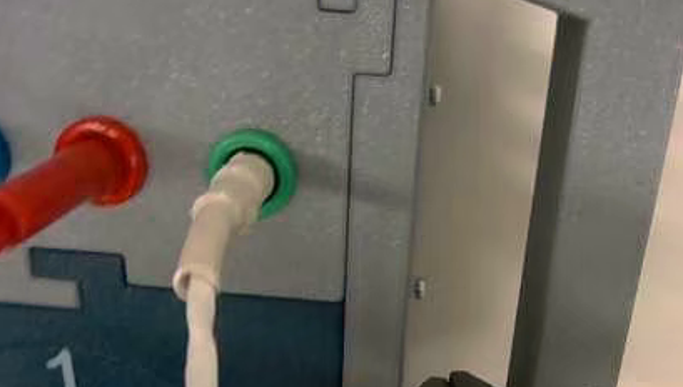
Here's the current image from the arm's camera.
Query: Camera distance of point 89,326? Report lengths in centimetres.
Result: 12.8 cm or so.
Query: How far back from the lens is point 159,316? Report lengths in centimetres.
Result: About 12.5 cm from the camera.
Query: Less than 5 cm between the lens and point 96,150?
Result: no
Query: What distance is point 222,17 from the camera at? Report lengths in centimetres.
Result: Its depth is about 11.2 cm.
